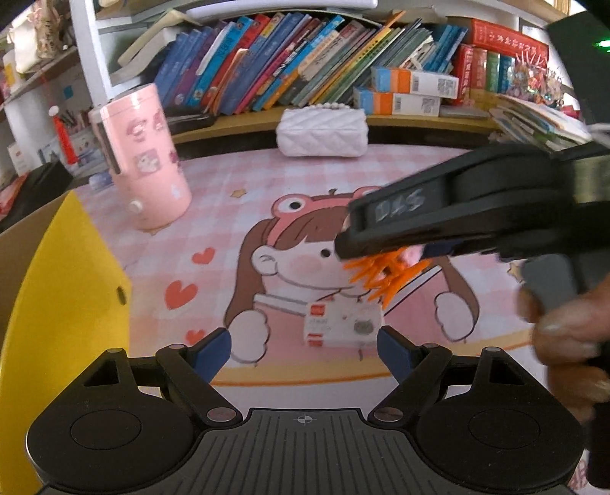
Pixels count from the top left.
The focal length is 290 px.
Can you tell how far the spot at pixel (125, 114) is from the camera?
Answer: 20.8 centimeters
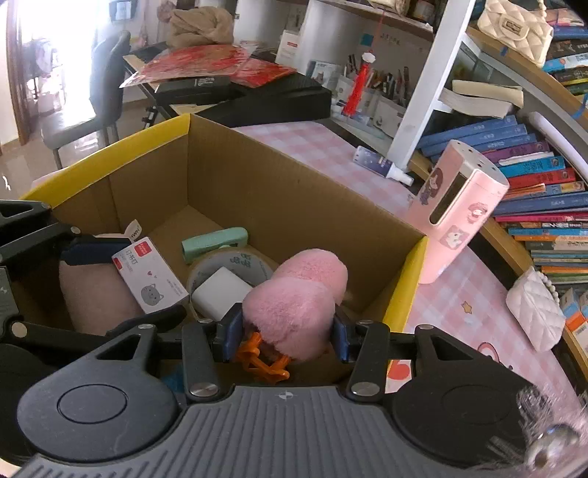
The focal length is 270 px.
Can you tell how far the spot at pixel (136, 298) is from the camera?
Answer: 14.5 centimeters
